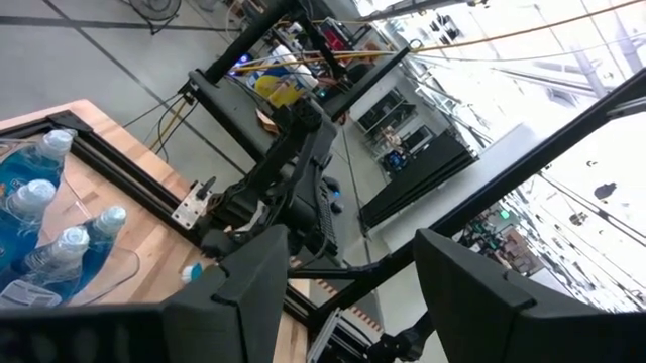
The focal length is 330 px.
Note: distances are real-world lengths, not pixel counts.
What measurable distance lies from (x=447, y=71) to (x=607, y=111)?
4604 mm

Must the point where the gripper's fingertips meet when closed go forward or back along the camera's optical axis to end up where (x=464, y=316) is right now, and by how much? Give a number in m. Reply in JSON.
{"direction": "back", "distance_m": 0.034}

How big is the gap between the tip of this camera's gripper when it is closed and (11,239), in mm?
454

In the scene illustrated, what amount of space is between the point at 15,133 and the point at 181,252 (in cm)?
35.2

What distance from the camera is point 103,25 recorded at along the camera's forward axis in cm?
272.6

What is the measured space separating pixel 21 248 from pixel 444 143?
4165 mm

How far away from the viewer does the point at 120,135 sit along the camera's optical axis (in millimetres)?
775

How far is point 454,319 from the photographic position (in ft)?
0.26

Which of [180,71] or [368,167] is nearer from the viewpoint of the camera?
[180,71]

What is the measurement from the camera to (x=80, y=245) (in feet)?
1.19

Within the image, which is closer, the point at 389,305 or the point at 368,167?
the point at 389,305

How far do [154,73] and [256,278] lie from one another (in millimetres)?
3337

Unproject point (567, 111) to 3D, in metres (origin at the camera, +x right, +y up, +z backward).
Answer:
(2.766, 0.837, -3.701)

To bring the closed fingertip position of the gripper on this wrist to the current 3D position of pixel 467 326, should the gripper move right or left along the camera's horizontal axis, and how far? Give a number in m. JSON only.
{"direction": "right", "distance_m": 0.022}

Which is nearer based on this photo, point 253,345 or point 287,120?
point 253,345

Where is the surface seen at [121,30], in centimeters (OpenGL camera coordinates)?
(-184.1, 138.7, -291.5)

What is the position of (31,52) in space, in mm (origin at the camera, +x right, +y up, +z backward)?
(-1761, 789, -1941)

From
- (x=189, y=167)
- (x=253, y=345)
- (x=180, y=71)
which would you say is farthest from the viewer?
(x=180, y=71)

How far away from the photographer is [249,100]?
3.982 ft

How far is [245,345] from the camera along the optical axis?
0.212 feet

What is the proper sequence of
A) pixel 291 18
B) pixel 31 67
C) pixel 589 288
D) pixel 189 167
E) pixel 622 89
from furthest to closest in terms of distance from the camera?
pixel 589 288
pixel 189 167
pixel 31 67
pixel 291 18
pixel 622 89

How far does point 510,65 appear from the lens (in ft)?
13.80

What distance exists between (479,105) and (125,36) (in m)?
4.33

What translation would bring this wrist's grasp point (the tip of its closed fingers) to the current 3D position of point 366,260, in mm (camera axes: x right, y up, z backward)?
(460, -855, -3645)

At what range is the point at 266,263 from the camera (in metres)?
0.08

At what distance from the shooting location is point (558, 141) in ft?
2.11

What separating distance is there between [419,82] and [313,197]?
16.455 feet
